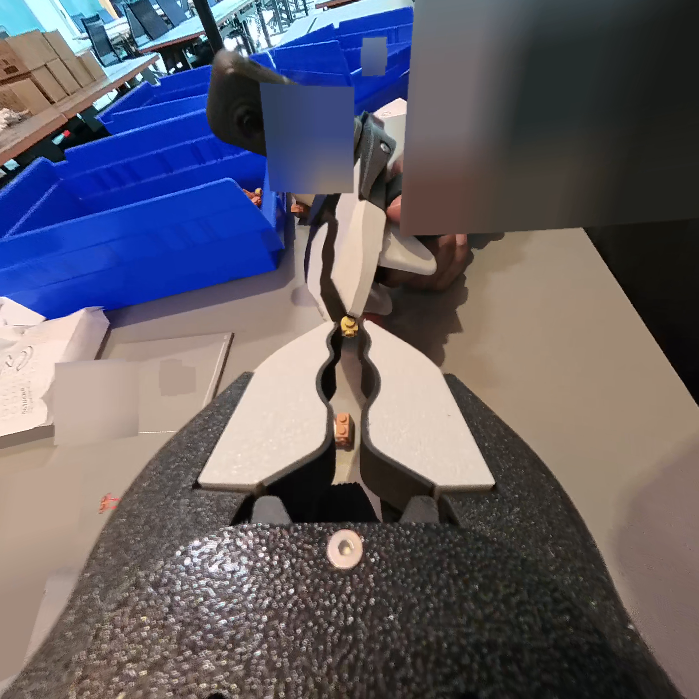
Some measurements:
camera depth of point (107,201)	41.2 cm
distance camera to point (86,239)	25.3 cm
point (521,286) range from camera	24.5 cm
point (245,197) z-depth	24.2 cm
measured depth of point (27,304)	30.7 cm
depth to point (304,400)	8.4 cm
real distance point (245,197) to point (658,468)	32.7 cm
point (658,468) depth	15.8 cm
